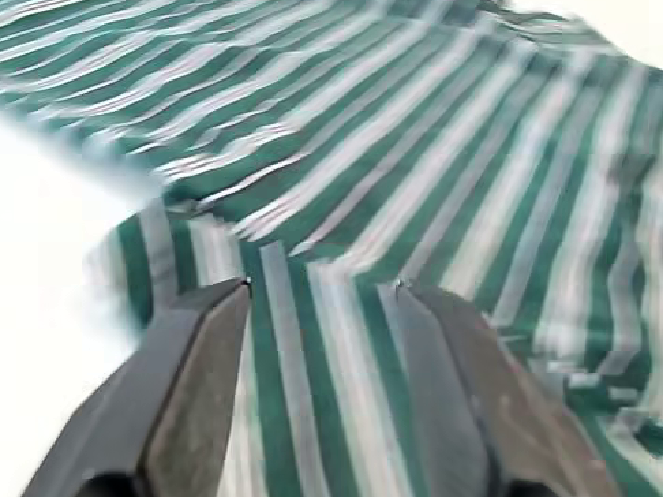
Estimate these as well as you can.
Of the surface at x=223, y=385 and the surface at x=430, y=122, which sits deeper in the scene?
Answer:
The surface at x=430, y=122
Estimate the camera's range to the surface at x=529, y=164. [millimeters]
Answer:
~211 millimetres
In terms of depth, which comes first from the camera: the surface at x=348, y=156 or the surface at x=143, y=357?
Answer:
The surface at x=143, y=357
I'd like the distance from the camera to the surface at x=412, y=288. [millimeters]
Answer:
~86 millimetres
